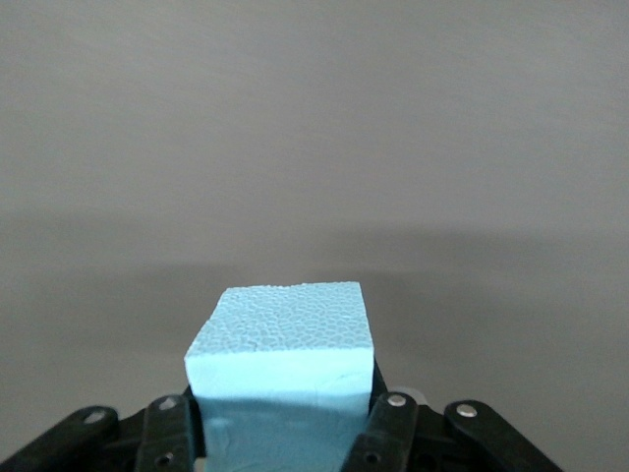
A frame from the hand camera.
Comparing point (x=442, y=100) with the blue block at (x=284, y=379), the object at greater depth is point (x=442, y=100).
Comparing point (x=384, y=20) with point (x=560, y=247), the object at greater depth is point (x=560, y=247).
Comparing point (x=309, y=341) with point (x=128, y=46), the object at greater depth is point (x=128, y=46).
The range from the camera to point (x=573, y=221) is thirty centimetres.
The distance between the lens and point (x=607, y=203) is thirty centimetres.
